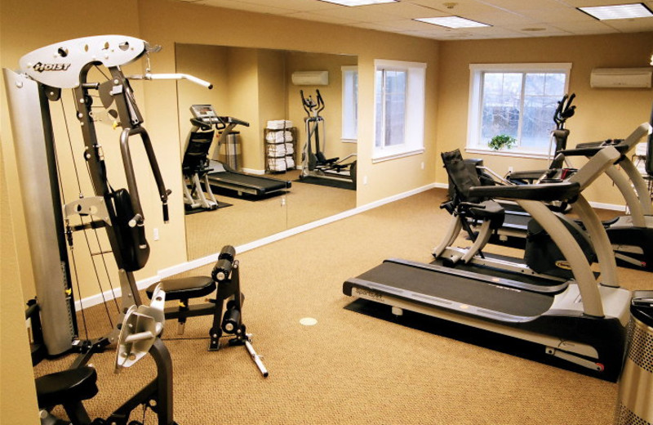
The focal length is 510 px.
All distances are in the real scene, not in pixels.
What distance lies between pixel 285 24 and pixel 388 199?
3251mm

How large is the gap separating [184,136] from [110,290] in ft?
4.98

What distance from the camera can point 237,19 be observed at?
16.6ft

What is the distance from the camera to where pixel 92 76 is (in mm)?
3877

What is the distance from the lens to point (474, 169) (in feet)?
18.5

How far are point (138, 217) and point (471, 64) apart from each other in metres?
6.99

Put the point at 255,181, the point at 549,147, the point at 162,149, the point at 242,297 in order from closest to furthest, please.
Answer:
the point at 242,297 < the point at 162,149 < the point at 255,181 < the point at 549,147

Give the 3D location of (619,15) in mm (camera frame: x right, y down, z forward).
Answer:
(3071, -2060, 5352)

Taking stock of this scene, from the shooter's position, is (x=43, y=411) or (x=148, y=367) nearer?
(x=43, y=411)

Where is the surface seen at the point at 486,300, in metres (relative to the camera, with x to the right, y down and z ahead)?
(1.17, 0.65, 3.75)

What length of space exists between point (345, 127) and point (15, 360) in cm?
618

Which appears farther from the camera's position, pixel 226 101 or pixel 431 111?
pixel 431 111

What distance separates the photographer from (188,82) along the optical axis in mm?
4738

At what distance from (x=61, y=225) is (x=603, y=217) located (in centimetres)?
659

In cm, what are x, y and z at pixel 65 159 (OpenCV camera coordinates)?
(-195, -39, 381)

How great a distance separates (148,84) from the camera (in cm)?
436

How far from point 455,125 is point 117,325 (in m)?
7.07

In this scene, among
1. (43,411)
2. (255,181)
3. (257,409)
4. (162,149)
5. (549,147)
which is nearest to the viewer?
(43,411)

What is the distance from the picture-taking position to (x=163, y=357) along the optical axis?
230 centimetres

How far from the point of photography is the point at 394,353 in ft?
11.2

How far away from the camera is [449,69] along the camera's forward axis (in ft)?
28.2

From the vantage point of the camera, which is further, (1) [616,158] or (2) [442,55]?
(2) [442,55]

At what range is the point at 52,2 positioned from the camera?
3.62m
